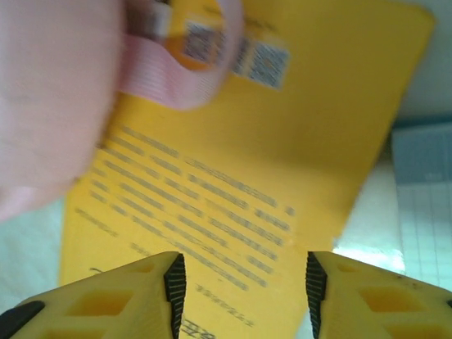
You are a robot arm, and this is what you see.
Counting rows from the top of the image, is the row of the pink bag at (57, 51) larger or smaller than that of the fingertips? smaller
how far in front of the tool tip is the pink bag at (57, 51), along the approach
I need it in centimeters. 3.1 centimeters
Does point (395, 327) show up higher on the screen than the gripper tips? no
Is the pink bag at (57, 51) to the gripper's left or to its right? left
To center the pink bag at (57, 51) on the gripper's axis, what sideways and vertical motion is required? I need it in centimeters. 5.7 centimeters to the left and 5.6 centimeters up
